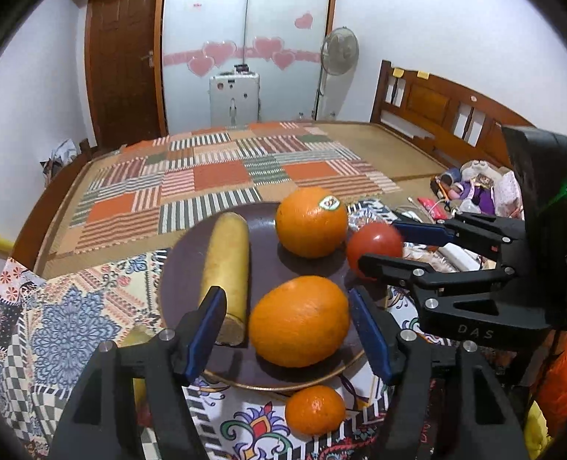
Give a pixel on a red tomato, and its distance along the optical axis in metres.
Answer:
(373,248), 0.150 metres

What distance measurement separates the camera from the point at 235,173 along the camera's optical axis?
0.734m

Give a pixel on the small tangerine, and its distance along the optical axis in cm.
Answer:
(314, 411), 9.6 cm

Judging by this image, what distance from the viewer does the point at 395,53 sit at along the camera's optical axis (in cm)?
107.2

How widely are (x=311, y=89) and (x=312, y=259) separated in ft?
7.250

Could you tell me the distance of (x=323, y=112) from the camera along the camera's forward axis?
1970 mm

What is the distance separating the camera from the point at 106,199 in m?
0.603

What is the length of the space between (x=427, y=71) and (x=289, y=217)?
148.8 cm

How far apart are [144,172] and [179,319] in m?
0.794

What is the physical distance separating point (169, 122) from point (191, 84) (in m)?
0.378

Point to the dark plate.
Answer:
[184, 274]

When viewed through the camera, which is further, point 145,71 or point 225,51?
point 145,71

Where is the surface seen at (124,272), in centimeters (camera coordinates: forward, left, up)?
(20.0, 17.3, -4.6)

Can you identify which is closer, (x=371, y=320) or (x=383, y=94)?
(x=371, y=320)

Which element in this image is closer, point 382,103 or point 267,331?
point 267,331

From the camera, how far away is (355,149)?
99.2cm

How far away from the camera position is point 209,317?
88 mm

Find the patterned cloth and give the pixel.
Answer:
(77, 318)

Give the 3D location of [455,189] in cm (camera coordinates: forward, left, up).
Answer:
(74.7, -72.3, 17.2)

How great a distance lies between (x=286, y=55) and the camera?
160.2cm

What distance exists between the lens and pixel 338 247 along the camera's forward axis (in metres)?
0.222
